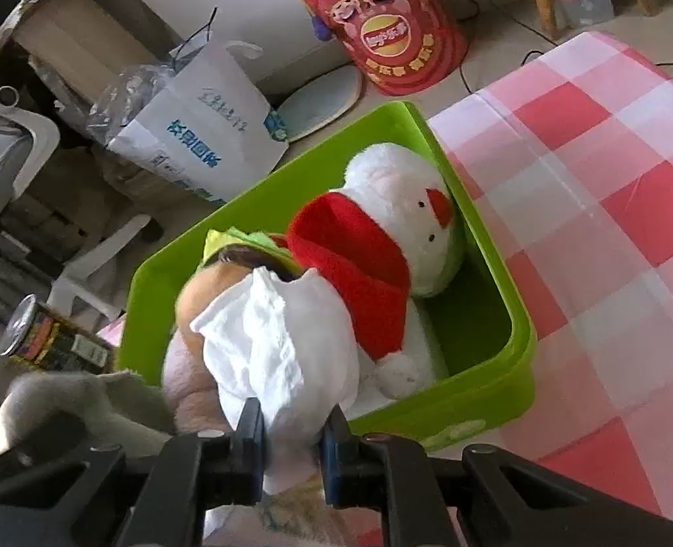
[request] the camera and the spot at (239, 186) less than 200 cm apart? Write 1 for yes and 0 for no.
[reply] 1
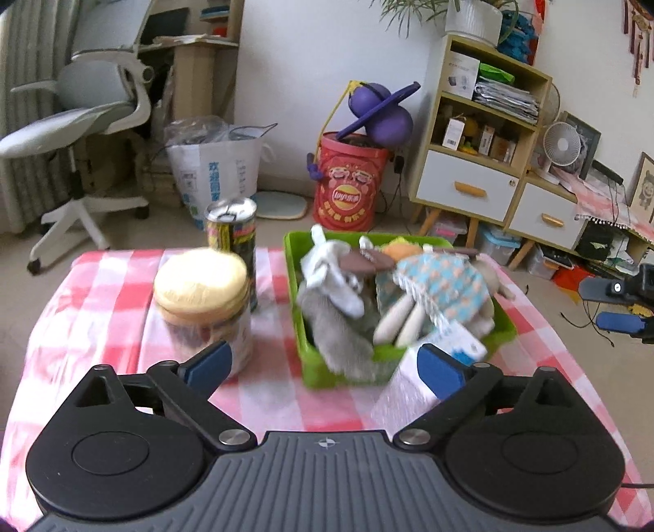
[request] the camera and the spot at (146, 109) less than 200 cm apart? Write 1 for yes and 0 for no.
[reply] 1
